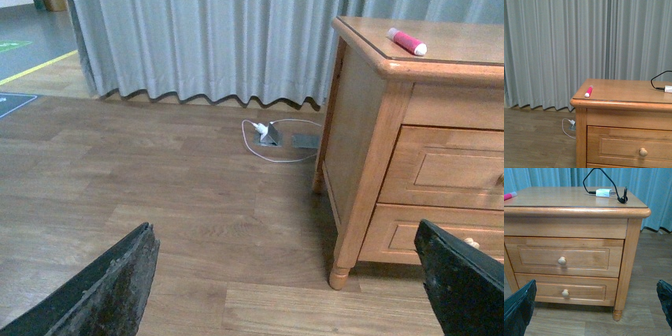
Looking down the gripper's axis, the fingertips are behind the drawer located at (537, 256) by 32.8 cm.
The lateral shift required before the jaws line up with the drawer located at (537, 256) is 15.4 cm to the left.
